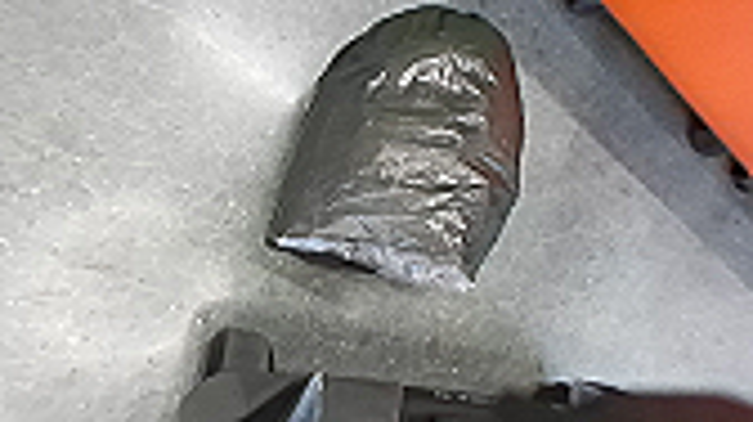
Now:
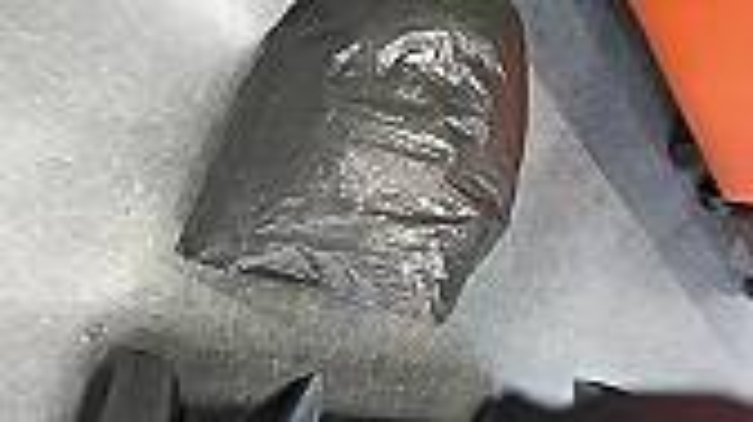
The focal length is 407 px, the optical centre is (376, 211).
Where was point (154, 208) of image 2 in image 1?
[244, 220]
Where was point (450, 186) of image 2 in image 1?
[462, 164]
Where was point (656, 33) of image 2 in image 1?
[641, 35]
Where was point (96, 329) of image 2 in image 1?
[206, 316]
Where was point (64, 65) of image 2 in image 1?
[181, 120]
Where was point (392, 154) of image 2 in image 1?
[415, 144]
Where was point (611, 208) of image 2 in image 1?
[639, 198]
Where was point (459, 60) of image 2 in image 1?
[458, 74]
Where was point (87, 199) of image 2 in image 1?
[198, 215]
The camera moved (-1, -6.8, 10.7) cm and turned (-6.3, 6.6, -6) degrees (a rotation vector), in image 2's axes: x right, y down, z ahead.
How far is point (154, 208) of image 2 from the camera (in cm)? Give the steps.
In image 1: (244, 220)
Lens distortion: small
Corrected for the turn = (244, 220) rotated by (6.3, -6.6, 6) degrees = (191, 157)
Parallax in y = 157 - 208 = -51 px
Pixels from centre = 157 - 211 = -54 px
Depth = (focal length · move down - pixels from centre · move ahead) / parallax = (407 · (-6.8) - (-54) · 10.7) / (-51) = (-2767.6 - (-577.8)) / (-51) = -2189.8 / (-51) = 42.9 cm
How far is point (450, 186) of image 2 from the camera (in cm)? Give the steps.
In image 1: (462, 164)
Lens distortion: small
Corrected for the turn = (462, 164) rotated by (6.3, -6.6, 6) degrees = (422, 126)
Parallax in y = 126 - 186 = -60 px
Pixels from centre = 126 - 211 = -85 px
Depth = (focal length · move down - pixels from centre · move ahead) / parallax = (407 · (-6.8) - (-85) · 10.7) / (-60) = (-2767.6 - (-909.5)) / (-60) = -1858.1 / (-60) = 31.0 cm
